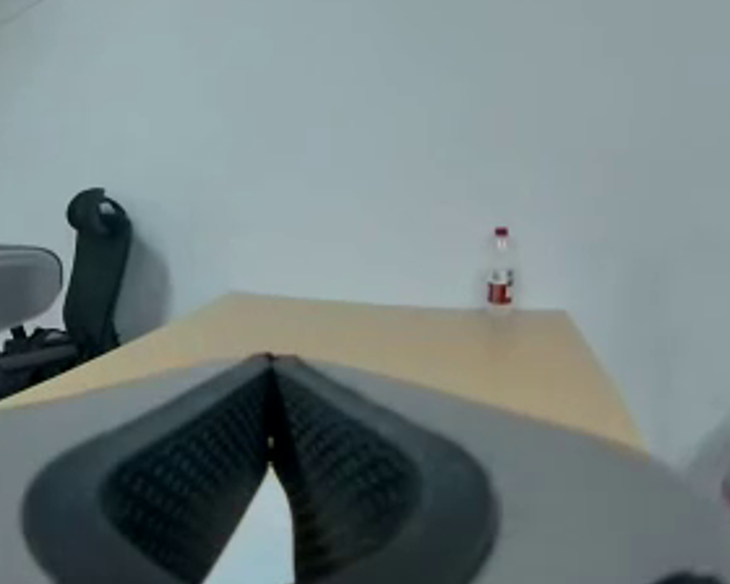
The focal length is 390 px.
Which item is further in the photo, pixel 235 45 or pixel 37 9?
pixel 37 9

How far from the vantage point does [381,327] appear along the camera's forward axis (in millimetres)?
1028

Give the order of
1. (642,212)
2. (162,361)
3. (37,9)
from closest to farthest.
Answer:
(162,361) < (642,212) < (37,9)

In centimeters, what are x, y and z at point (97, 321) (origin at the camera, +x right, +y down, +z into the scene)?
(-91.0, 15.8, 121.1)

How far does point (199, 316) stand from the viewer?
105.1cm

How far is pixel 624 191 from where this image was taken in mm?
949

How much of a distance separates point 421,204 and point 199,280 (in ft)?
2.596

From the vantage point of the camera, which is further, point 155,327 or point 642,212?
point 155,327

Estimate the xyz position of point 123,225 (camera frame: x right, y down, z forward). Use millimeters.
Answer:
(-806, -185, 1157)

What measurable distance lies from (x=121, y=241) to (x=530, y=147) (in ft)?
4.205

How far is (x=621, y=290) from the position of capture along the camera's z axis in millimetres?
1024

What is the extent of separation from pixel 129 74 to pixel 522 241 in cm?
146.9

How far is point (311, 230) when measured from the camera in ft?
3.807

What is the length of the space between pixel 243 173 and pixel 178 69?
1.537 feet

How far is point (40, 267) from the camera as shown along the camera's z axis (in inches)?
4.56

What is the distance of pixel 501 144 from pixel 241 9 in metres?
0.916

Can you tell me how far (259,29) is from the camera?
99.9 cm

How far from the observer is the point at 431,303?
1.148 metres

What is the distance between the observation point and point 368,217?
1.112m

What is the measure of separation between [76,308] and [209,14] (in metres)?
1.232

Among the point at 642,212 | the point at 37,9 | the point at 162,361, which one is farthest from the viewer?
the point at 37,9

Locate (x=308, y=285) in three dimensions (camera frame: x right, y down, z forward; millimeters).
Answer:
(-169, -17, 1214)

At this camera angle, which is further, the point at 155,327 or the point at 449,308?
the point at 155,327
